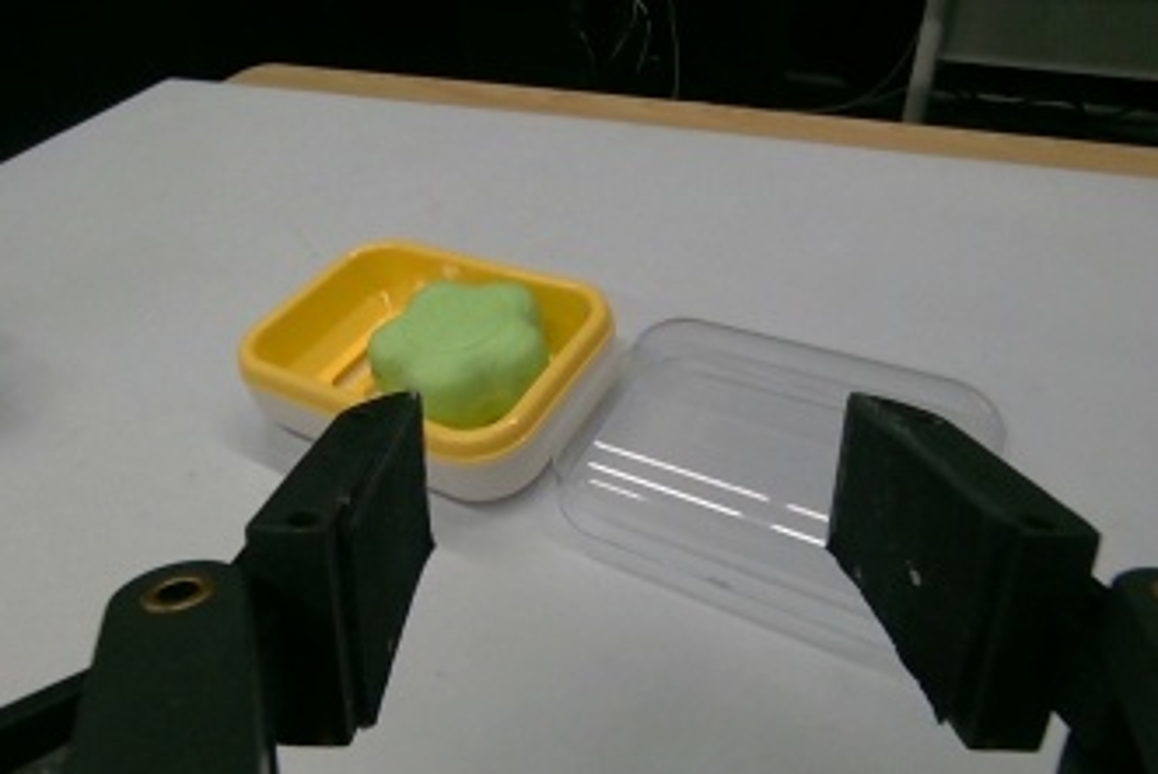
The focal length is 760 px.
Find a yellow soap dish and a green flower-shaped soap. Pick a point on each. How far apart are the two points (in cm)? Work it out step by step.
Yellow soap dish: pixel (316, 344), depth ≈ 31.5 cm
Green flower-shaped soap: pixel (456, 351), depth ≈ 25.4 cm
Offset across the image ≈ 6.7 cm
Depth offset = 31.5 - 25.4 = 6.1 cm
Straight-line distance = sqrt(offset across the image^2 + depth offset^2) = sqrt(6.7^2 + 6.1^2) = 9.1 cm
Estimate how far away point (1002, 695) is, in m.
0.072
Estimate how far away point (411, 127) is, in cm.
50.2
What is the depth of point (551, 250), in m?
0.376
